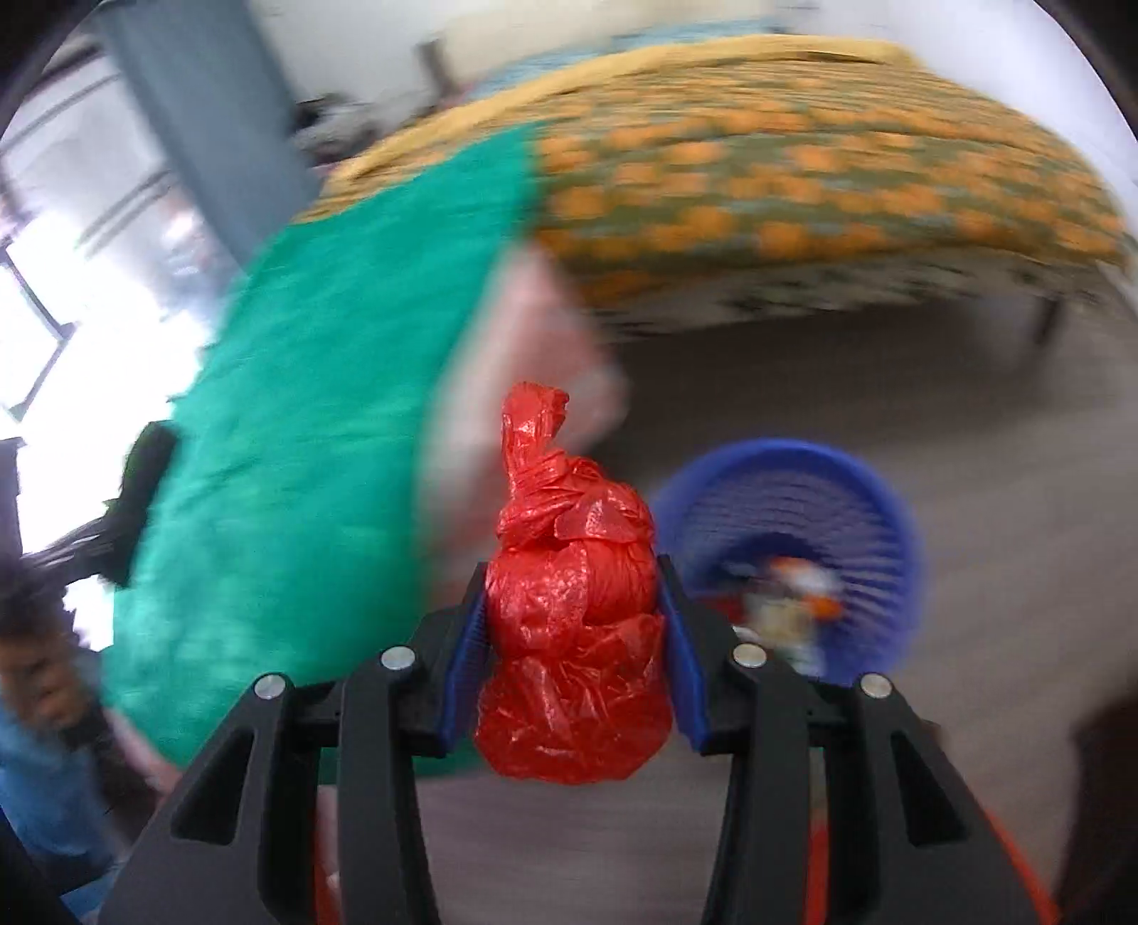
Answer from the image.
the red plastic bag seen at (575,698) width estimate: 42 millimeters
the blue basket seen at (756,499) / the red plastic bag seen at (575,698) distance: 417 millimeters
